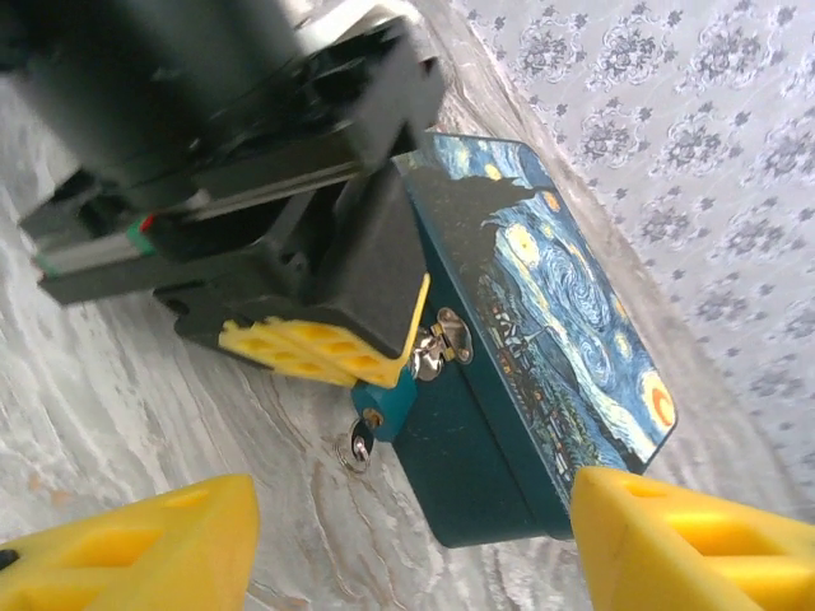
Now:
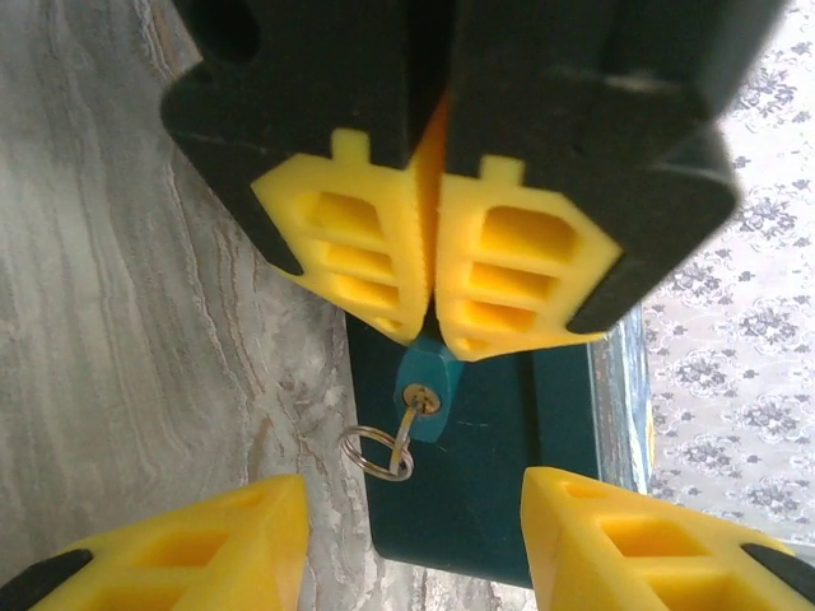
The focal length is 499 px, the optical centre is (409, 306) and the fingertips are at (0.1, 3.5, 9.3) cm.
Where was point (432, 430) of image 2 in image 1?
[385, 434]
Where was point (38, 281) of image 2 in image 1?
[168, 415]
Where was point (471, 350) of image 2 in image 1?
[382, 381]
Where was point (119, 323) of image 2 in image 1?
[213, 426]
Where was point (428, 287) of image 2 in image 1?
[320, 357]
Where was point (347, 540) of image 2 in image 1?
[406, 536]
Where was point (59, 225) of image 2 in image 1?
[172, 386]
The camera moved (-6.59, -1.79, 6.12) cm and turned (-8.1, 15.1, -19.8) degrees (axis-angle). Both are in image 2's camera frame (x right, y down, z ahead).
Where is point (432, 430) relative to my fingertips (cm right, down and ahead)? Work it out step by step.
Match in image 1: (385, 434)
Lens distortion: small
Without the rotation = (385, 434) rotated by (8.1, -15.1, 19.8) degrees = (221, 328)
Parallax in x = 221 − 432 = -211 px
Pixels from centre = 221 − 409 = -188 px
Depth = (focal length × move right − pixels from centre × move ahead) ÷ parallax = (499 × (-6.59) − (-188) × 6.12) ÷ (-211) = (-3288.41 − (-1150.56)) ÷ (-211) = -2137.85 ÷ (-211) = 10.1 cm
Right of the camera = (x − centre x) × depth ÷ focal length = (432 − 409) × 10.1 ÷ 499 = 0.5 cm
Down from the camera = (y − centre y) × depth ÷ focal length = (430 − 306) × 10.1 ÷ 499 = 2.5 cm
From the fingertips = (right, down, depth) − fingertips = (0.5, 2.5, 10.1) − (0.1, 3.5, 9.3) = (0.4, -1.0, 0.8) cm
If I closed now, would that point be between the fingertips? maybe
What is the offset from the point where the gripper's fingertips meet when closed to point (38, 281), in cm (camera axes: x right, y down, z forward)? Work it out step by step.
Match in image 1: (168, 415)
Lens distortion: small
Without the rotation = (168, 415) rotated by (8.1, -15.1, 19.8) degrees = (-33, 229)
Parallax in x = -33 − 38 = -71 px
Pixels from centre = -33 − 409 = -442 px
Depth = (focal length × move right − pixels from centre × move ahead) ÷ parallax = (499 × (-6.59) − (-442) × 6.12) ÷ (-71) = (-3288.41 − (-2705.04)) ÷ (-71) = -583.37 ÷ (-71) = 8.2 cm
Right of the camera = (x − centre x) × depth ÷ focal length = (38 − 409) × 8.2 ÷ 499 = -6.1 cm
Down from the camera = (y − centre y) × depth ÷ focal length = (281 − 306) × 8.2 ÷ 499 = -0.4 cm
From the fingertips = (right, down, depth) − fingertips = (-6.1, -0.4, 8.2) − (0.1, 3.5, 9.3) = (-6.2, -3.9, -1.1) cm
If I closed now, would that point be between the fingertips? no
